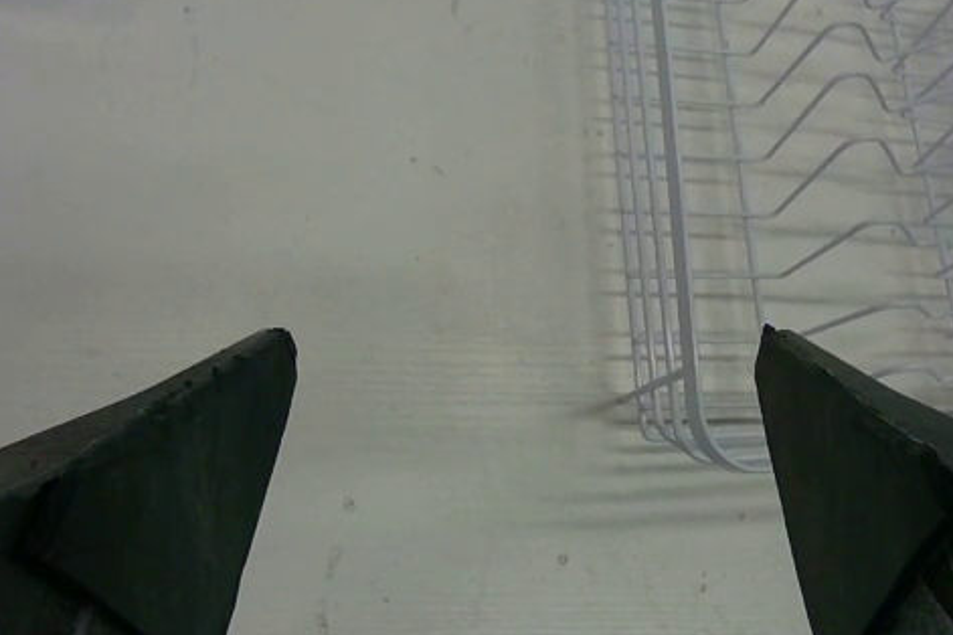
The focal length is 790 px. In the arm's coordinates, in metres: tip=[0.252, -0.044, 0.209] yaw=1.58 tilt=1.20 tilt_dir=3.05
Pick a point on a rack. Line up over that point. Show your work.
Rack: pixel (820, 180)
Where the gripper would land: (418, 467)
Offset right in the picture ≈ 0.204 m
Offset up in the picture ≈ 0.152 m
Picture right, in the arm's axes = (cos(yaw), sin(yaw)) = (cos(1.58), sin(1.58)) = (-0.009, 1.000)
Picture up, in the arm's axes = (-sin(yaw), cos(yaw)) = (-1.000, -0.009)
Move = offset right × picture right + offset up × picture up = 0.204 × (-0.009, 1.000) + 0.152 × (-1.000, -0.009) = (-0.154, 0.203) m
Target = tip + move = (0.252, -0.044) + (-0.154, 0.203) = (0.098, 0.159) m
Distance to move = √((-0.154)² + 0.203²) = 0.255 m
Lined up already (within 0.02 m)? 0.255 ≥ 0.02, so no
